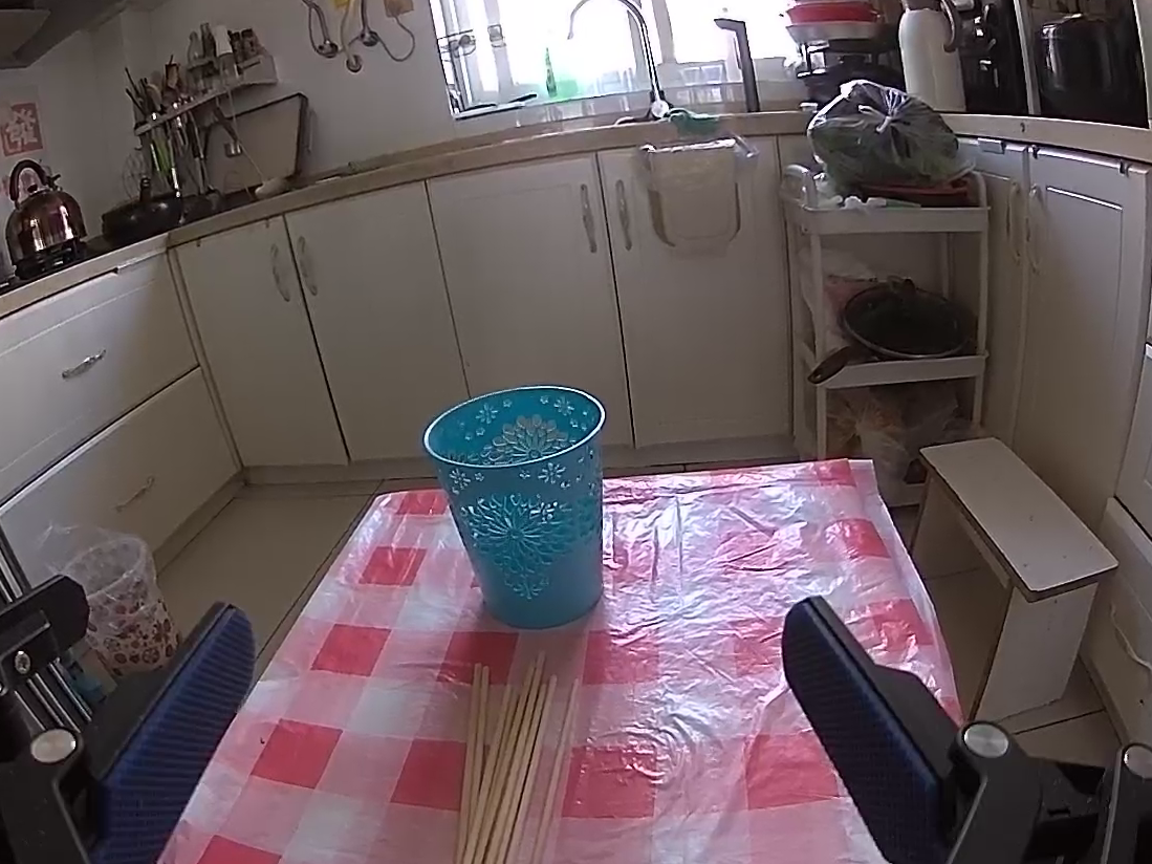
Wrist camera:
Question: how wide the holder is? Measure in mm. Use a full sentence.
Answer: The true width of the holder is 111 millimetres.

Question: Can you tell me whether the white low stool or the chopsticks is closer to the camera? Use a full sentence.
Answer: The nearer to the camera, of the white low stool and the chopsticks, is the chopsticks.

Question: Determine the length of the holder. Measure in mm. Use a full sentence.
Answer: The maximum extent of the holder is roughly 193 millimetres.

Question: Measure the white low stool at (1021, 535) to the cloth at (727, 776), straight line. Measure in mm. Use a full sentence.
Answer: Measured point to point, the white low stool and the cloth are 636 millimetres apart.

